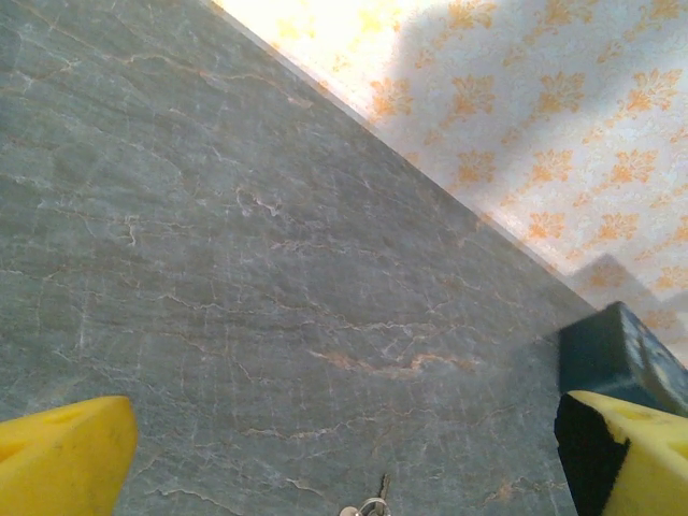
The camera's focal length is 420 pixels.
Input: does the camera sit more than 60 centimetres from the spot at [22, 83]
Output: No.
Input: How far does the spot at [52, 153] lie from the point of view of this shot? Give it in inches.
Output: It's 9.6 inches away.
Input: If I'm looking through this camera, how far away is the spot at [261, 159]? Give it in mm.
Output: Around 355 millimetres.
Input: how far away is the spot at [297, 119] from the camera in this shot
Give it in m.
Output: Depth: 0.421 metres.
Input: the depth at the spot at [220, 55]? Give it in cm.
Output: Looks like 40.4 centimetres.
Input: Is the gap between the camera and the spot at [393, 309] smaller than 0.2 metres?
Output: No.
